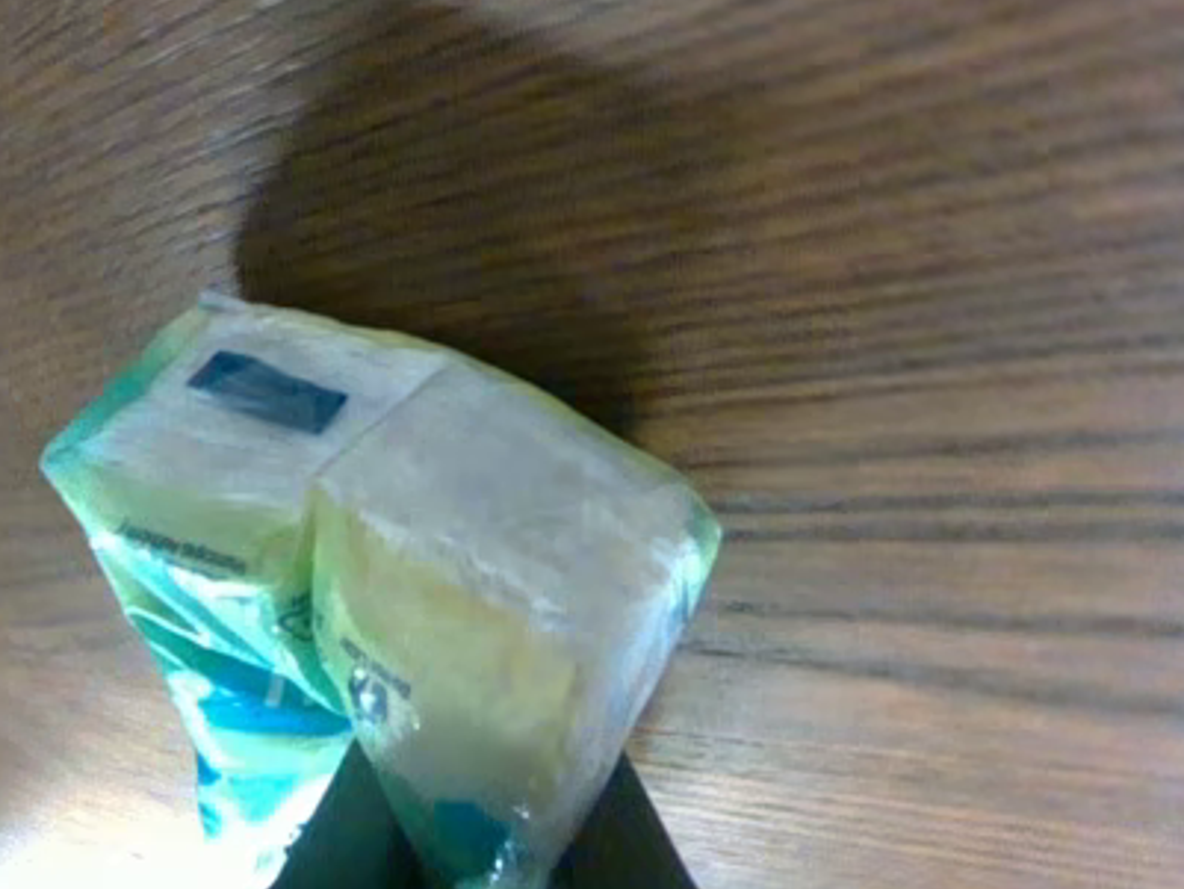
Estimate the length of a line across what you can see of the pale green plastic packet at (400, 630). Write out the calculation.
Real span ~ 4.6 cm
Edge pixels: (45, 460), (623, 737)
Span in the image = sqrt((623 - 45)**2 + (737 - 460)**2) = 641 px
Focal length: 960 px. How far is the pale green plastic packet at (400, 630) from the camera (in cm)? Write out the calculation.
Depth = focal length * real span / span in the image = 960 * 4.6 / 641 = 6.9 cm
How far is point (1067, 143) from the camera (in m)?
0.054
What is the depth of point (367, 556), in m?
0.066
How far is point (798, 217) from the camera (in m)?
0.063
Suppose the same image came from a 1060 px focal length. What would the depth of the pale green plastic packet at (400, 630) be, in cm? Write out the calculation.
Depth = focal length * real span / span in the image = 1060 * 4.6 / 641 = 7.6 cm
